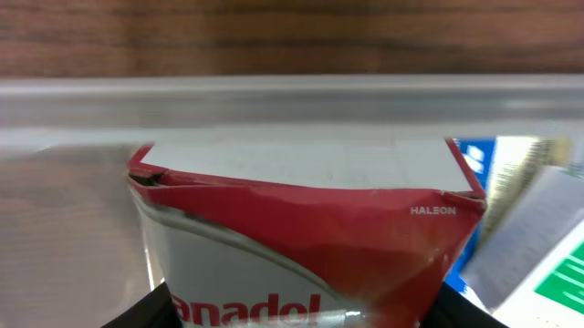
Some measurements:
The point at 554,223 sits 9 cm from the camera.
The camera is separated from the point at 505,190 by 11 cm.
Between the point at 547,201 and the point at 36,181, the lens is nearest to the point at 547,201.
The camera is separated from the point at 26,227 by 14 cm.
